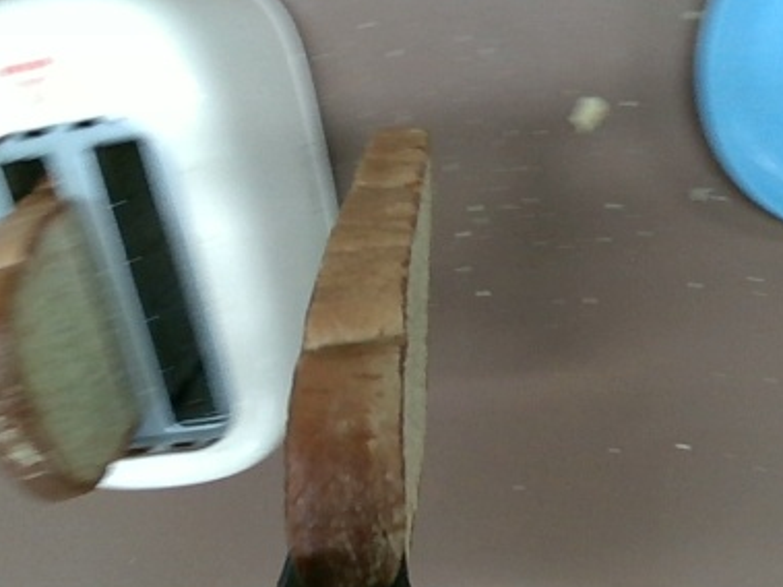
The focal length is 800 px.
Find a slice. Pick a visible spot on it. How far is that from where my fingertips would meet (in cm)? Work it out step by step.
Where the fingertips would meet: at (351, 557), depth ≈ 16.4 cm
Slice: at (52, 402), depth ≈ 29.3 cm
Forward = object depth - fingertip depth = 29.3 - 16.4 = 12.9 cm
Right of the fingertips ≈ -11.8 cm
Down from the fingertips ≈ -0.8 cm
Distance = √(forward² + right² + down²) = √(12.9² + (-11.8)² + (-0.8)²) = 17.5 cm
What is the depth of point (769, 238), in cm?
46.5
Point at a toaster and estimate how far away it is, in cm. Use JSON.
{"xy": [158, 91], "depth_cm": 30.3}
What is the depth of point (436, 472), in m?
0.537
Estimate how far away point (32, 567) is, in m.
0.597
